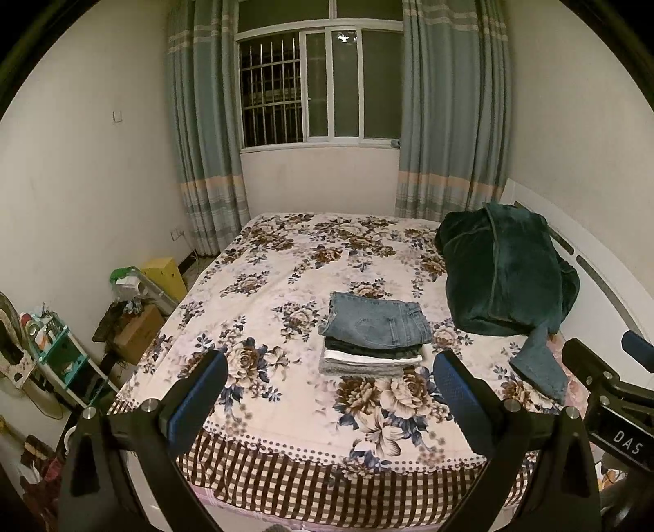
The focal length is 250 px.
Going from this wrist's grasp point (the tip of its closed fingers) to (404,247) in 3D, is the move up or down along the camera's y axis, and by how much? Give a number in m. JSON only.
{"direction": "up", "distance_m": 0.209}

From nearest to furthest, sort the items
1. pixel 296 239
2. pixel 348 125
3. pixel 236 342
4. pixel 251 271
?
1. pixel 236 342
2. pixel 251 271
3. pixel 296 239
4. pixel 348 125

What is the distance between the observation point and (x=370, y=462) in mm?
524

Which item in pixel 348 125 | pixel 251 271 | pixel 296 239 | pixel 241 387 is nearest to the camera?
pixel 241 387

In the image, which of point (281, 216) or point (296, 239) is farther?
point (281, 216)

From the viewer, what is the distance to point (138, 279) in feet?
4.287

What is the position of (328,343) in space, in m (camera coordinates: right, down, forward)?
(-0.002, 0.196, 0.721)

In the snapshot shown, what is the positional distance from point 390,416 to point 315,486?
30.2cm

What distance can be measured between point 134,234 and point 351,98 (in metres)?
2.053

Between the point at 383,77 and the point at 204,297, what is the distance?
1.957 meters

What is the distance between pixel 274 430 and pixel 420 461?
0.418 meters

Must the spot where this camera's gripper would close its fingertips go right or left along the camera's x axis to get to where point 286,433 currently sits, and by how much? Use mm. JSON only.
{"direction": "left", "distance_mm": 120}

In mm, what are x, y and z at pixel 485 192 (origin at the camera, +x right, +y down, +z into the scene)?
(1239, -670, 1617)

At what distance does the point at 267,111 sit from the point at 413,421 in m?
2.389

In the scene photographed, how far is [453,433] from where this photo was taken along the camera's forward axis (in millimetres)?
563

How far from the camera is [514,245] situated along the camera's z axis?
0.875 m

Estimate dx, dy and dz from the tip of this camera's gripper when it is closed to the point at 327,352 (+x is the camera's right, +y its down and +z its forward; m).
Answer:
(-0.004, 0.188, 0.595)

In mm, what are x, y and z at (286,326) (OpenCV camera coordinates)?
(-163, 190, 942)

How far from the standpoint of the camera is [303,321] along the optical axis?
37.92 inches

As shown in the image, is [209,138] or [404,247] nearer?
[404,247]

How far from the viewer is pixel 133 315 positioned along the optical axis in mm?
1296

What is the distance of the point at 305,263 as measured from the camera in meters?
1.297

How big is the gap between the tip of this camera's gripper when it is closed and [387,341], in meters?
0.600

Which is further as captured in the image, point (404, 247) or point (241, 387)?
point (404, 247)

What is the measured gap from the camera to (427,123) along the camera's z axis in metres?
1.426

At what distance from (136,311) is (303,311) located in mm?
1234

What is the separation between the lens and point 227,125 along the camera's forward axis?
163.5 cm
